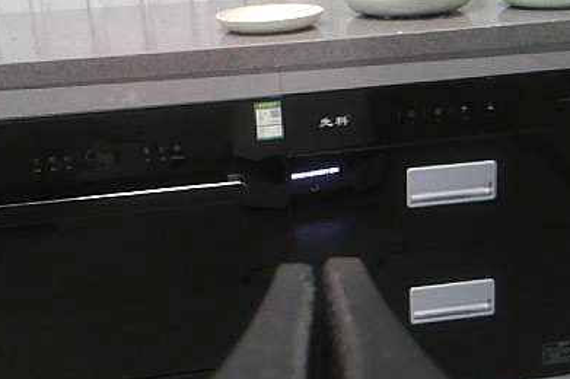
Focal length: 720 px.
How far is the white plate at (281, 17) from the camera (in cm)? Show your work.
True size ≈ 17.5 cm
Endpoints: (221, 21), (321, 15)
Apparent size = √((321 − 221)² + (21 − 15)²) = 100 px
Distance = focal length × true size / apparent size = 720 × 17.5 / 100 = 126.0 cm
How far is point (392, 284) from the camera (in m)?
1.333
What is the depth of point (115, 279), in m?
1.241
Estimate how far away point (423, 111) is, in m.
1.242
